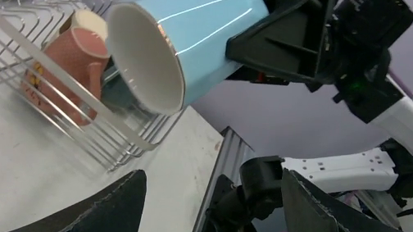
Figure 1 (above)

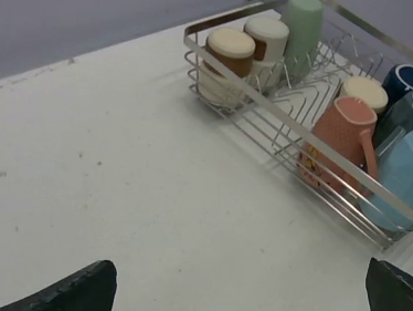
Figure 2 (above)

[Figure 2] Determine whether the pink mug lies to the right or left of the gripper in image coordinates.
right
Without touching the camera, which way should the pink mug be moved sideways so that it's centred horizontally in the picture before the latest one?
right
